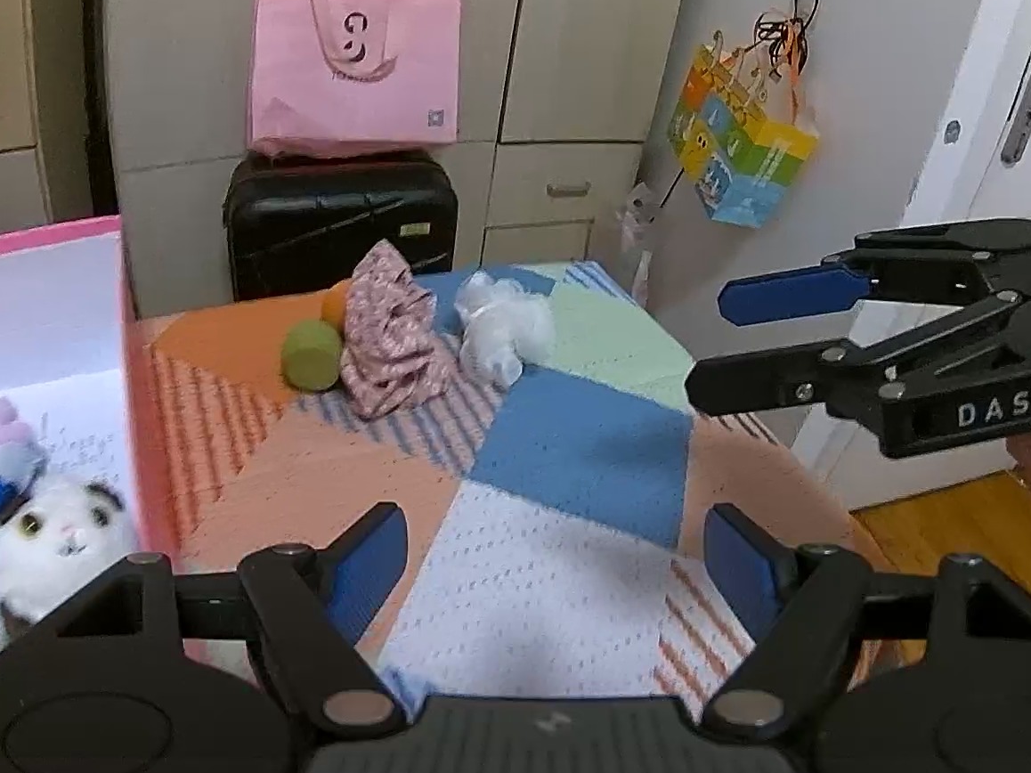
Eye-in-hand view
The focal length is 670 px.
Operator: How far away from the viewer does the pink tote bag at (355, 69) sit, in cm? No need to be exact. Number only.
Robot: 87
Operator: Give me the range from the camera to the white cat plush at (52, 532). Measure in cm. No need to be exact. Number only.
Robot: 20
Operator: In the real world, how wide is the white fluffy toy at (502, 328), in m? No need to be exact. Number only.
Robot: 0.07
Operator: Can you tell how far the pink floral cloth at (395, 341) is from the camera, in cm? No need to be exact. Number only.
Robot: 36
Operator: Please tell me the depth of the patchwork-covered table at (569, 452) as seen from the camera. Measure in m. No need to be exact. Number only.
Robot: 0.39
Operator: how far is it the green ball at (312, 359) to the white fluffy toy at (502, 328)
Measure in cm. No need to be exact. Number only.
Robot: 12
